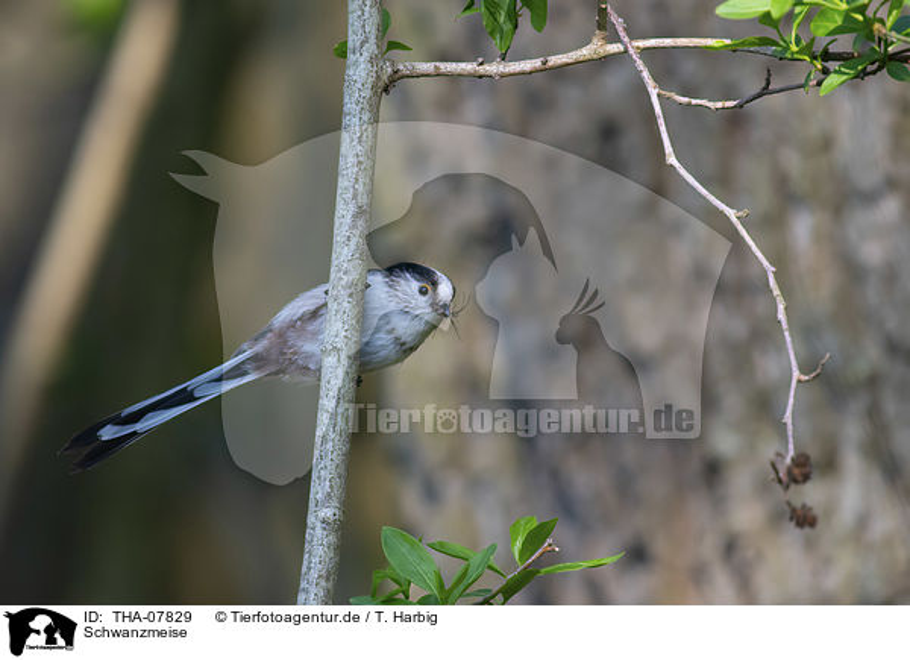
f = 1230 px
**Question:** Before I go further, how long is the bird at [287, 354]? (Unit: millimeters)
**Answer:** 139 millimeters

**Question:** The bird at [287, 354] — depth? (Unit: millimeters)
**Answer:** 400 millimeters

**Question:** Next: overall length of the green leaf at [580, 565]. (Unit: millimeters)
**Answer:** 27 millimeters

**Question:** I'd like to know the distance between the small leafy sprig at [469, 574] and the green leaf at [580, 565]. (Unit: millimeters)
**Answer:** 34 millimeters

